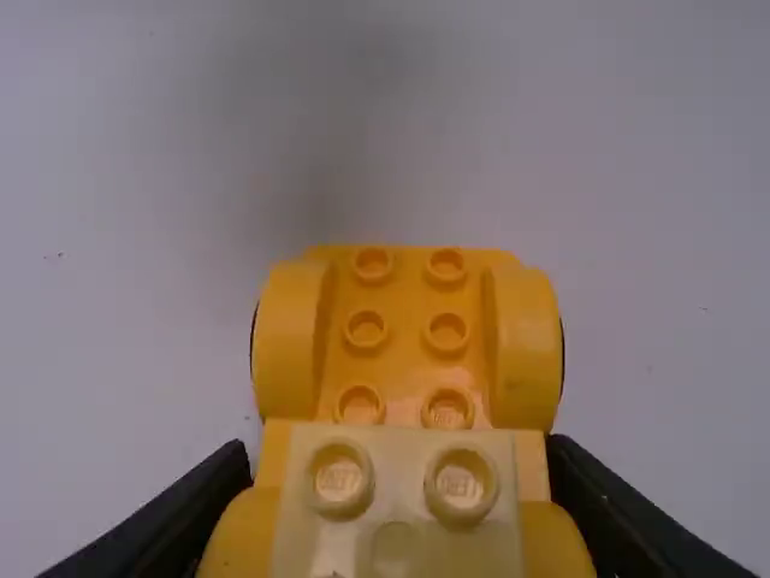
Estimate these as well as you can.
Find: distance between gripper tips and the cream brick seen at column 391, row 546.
3.0 cm
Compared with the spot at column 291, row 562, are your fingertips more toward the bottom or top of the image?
top
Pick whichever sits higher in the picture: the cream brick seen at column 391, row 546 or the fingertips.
the fingertips
